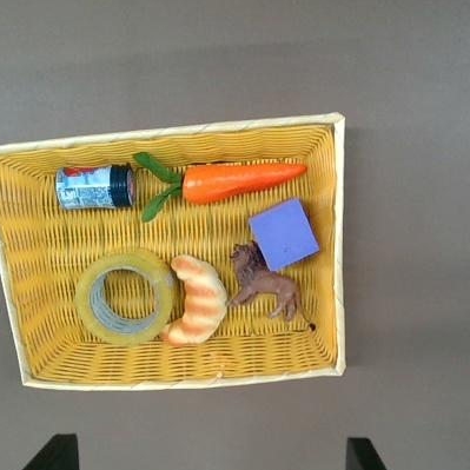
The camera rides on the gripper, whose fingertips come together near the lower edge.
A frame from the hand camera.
forward distance from the fingertips along the gripper's axis to the toy carrot (millimetres)	366
the striped orange croissant toy distance (gripper tips) (millimetres)	382
TCP correction for the toy carrot (millimetres; positive means right and up)	(-32, +129)
left or right from the fingertips to the tape at (117,330)	left
